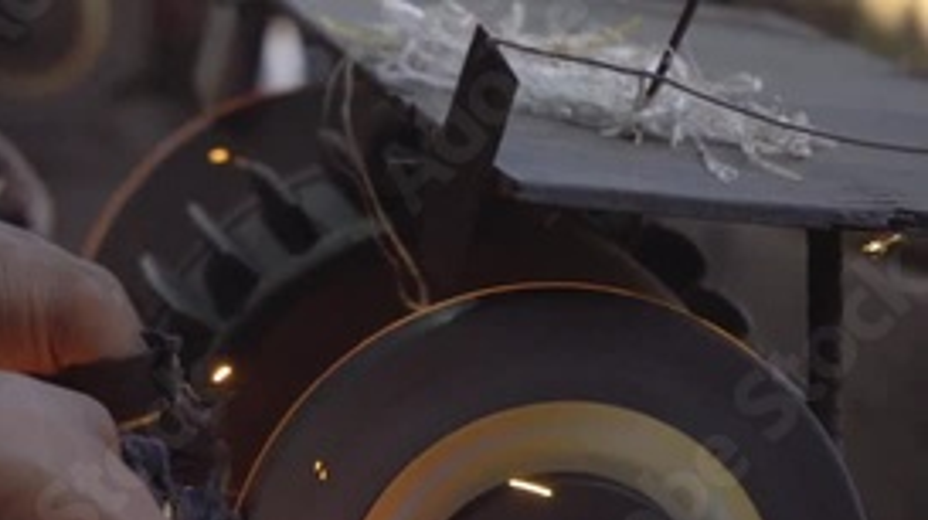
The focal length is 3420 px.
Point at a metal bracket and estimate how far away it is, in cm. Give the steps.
Location: (464, 161)
Edge pixels: (433, 297), (491, 39)
Size in pixels = √((491 - 433)² + (297 - 39)²) = 264 px
Physical size ≈ 7.8 cm
Depth = focal length × physical size / size in pixels = 3420 × 7.8 / 264 = 101.0 cm
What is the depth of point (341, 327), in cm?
118.3
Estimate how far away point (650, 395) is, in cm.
101.7
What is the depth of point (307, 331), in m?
1.187
